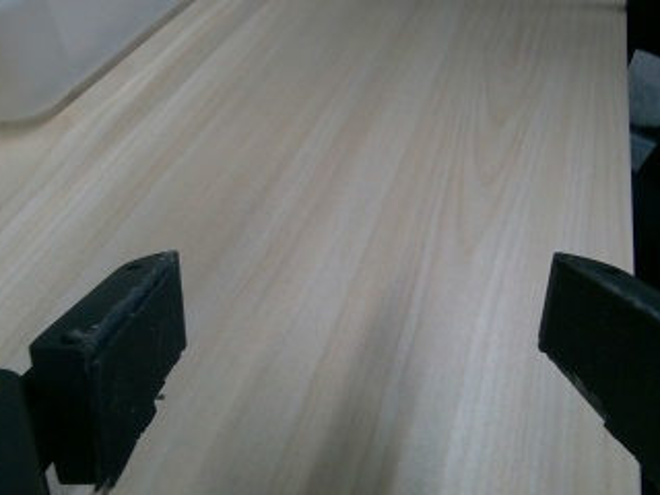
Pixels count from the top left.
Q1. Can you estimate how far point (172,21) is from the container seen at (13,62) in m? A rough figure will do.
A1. 0.09 m.

